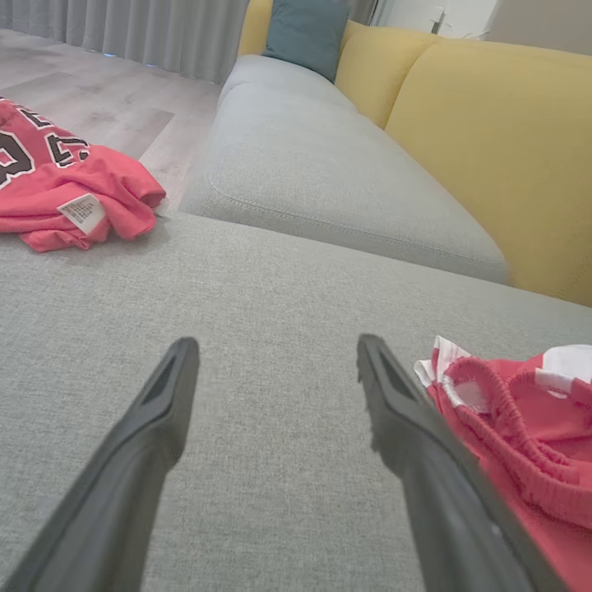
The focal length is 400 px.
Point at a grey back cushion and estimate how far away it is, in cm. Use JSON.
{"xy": [306, 27], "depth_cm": 235.1}
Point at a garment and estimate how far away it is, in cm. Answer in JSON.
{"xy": [17, 178], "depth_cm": 32.6}
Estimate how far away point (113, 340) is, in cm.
23.7
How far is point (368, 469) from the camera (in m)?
0.211
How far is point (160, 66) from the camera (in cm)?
325.5
